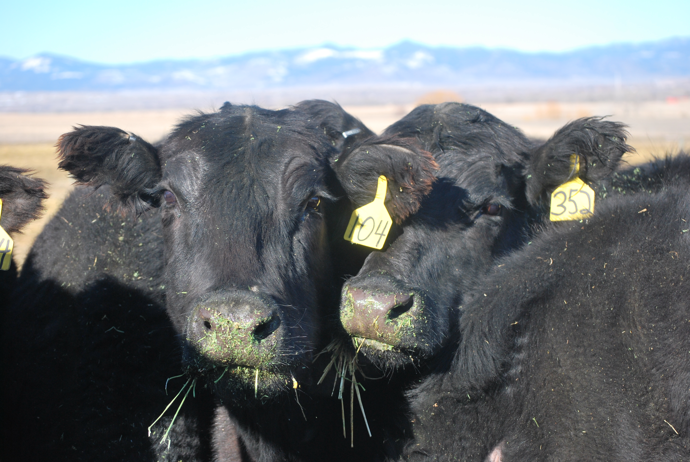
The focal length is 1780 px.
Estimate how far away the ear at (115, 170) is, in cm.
286.0
